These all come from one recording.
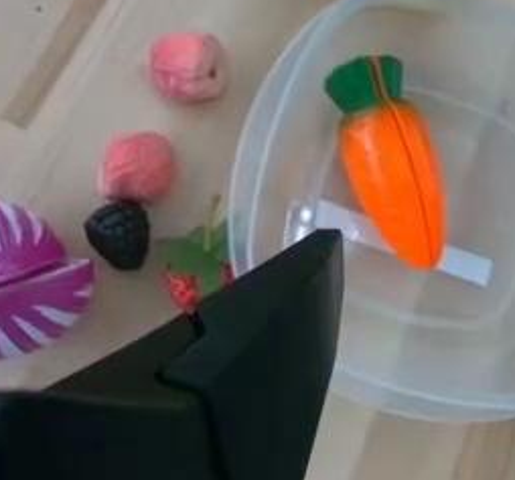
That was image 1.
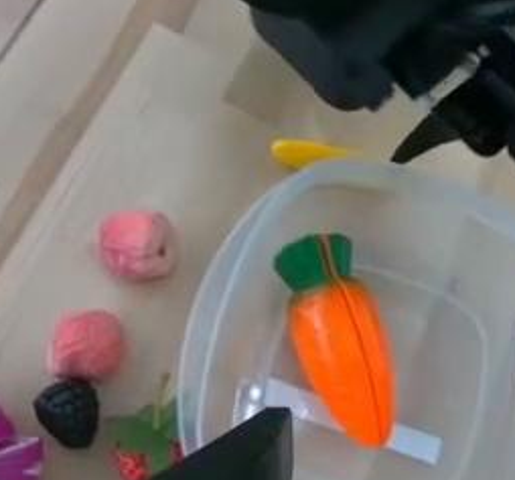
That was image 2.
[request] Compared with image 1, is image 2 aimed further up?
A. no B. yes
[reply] B
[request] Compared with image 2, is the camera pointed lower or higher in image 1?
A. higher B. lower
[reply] B
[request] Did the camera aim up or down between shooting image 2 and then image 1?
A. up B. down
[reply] B
